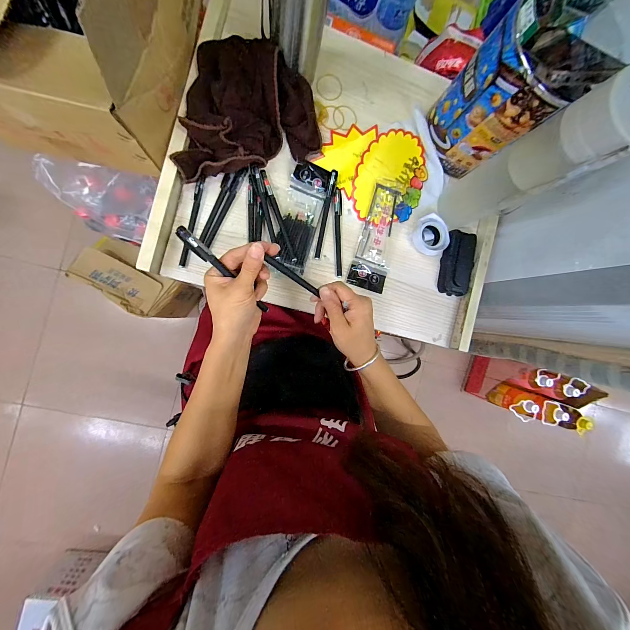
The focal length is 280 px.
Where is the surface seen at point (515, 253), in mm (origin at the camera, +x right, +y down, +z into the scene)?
(349, -107, 479)

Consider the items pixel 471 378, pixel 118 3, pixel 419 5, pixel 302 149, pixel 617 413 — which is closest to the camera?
pixel 118 3

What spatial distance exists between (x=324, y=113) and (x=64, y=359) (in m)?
1.206

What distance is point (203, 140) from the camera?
38.9cm

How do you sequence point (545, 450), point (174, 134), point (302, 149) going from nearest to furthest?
point (174, 134)
point (302, 149)
point (545, 450)

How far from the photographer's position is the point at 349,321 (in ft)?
1.127

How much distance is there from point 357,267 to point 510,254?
28.1 cm

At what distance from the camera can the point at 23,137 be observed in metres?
0.346

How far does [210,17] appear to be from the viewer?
0.390 meters

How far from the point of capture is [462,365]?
120.2 centimetres

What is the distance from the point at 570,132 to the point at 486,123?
4.86 inches

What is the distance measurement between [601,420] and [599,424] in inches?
2.98

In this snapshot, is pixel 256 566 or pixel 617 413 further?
pixel 617 413

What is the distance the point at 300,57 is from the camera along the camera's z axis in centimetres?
37.8

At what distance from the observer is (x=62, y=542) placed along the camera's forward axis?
98.5 centimetres

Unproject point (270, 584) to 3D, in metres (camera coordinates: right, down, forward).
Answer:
(-0.031, 0.185, 0.189)

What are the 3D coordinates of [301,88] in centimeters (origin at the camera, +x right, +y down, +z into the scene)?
(-1.9, -32.1, 39.1)

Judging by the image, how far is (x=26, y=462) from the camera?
3.145ft

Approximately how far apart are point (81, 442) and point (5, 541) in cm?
35.7

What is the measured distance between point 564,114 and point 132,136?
0.467 metres

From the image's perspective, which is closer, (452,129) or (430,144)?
(452,129)

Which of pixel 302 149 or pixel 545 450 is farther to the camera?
pixel 545 450

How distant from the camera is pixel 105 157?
0.372 metres
